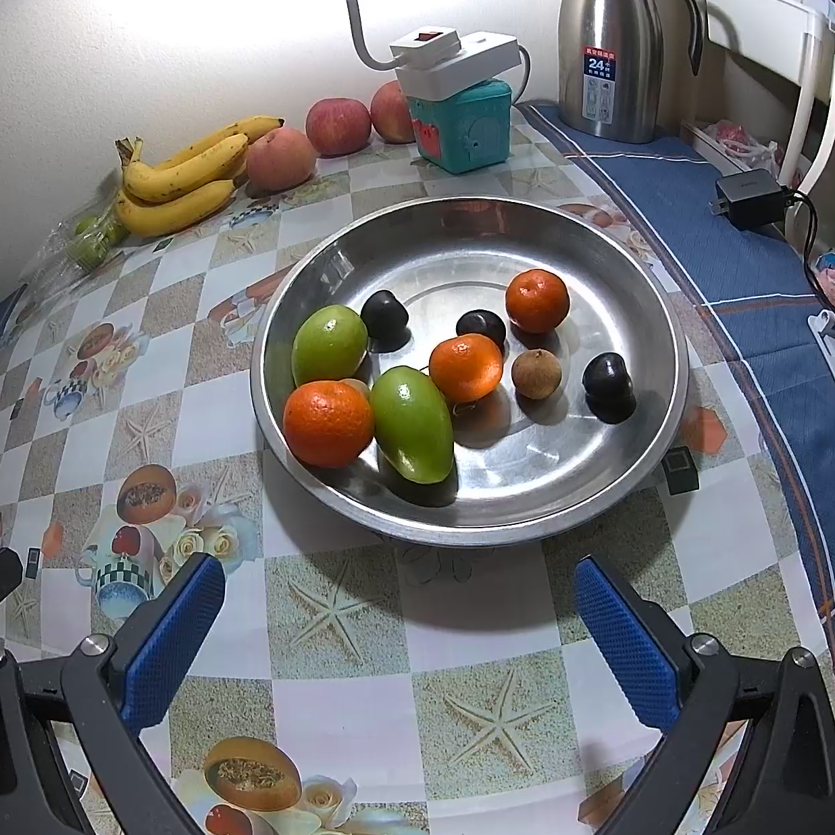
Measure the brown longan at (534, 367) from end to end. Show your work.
Actual size: about 2.6 cm
Edges: (529, 349), (545, 400)
Size in the image = sqrt((545 - 529)^2 + (400 - 349)^2) = 53 px
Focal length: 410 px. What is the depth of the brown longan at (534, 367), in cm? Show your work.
Distance from the camera = focal length * actual size / size in the image = 410 * 2.6 / 53 = 20.1 cm
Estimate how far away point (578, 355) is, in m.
0.215
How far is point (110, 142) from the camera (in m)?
0.354
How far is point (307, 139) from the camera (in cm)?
33.2
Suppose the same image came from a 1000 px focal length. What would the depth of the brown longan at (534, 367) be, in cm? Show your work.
Distance from the camera = focal length * actual size / size in the image = 1000 * 2.6 / 53 = 49.1 cm
